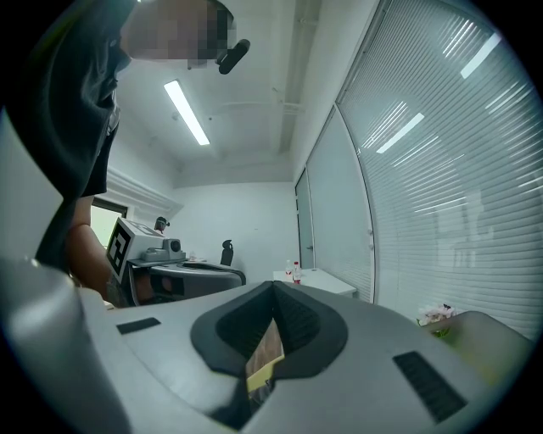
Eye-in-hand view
what is distance between the point at x=375, y=206 and the point at x=314, y=241
Measure in m. No need to be exact. Leave out the unit. 1.2
Tell me if the point at x=265, y=185 is beyond 1 m from the camera. Reply YES or NO. YES.
How far from the point at x=300, y=164 is the point at x=289, y=114? Measure in m. No need to be exact. Leave out the unit. 1.1
The point at x=300, y=164 — depth? Measure in m. No need to be exact. Leave out the unit. 2.3
Estimate the distance from the camera to the point at x=375, y=206. Measure in m. No need to be exact. Leave out the unit. 0.7
distance from camera to the point at x=235, y=242? Measure in m. No need to be exact. Leave out the unit. 2.7
Report the depth value at the point at x=314, y=241. Measure in m. No need to be exact. Leave out the unit. 1.8
